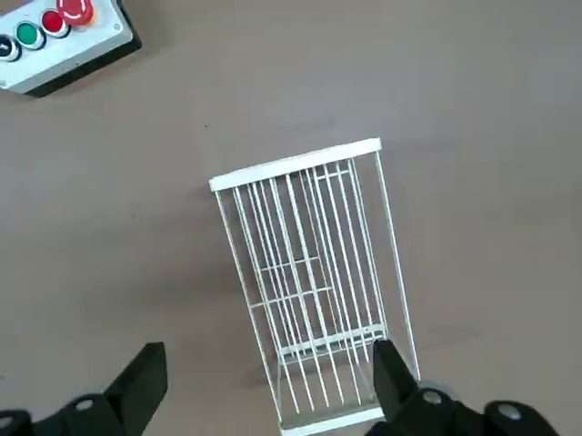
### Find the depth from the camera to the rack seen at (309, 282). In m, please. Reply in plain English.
Seen from the camera, the rack seen at (309, 282) lies at a depth of 0.55 m.

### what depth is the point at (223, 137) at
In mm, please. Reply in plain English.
In camera coordinates, the point at (223, 137) has a depth of 512 mm.

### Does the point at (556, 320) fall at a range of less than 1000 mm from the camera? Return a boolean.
True

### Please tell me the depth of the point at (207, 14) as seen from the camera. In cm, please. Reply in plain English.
The estimated depth of the point at (207, 14) from the camera is 48 cm.

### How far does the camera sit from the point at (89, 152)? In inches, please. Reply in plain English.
The point at (89, 152) has a depth from the camera of 20 in.

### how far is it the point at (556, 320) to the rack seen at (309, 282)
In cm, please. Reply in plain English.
Straight-line distance, the point at (556, 320) to the rack seen at (309, 282): 42 cm.

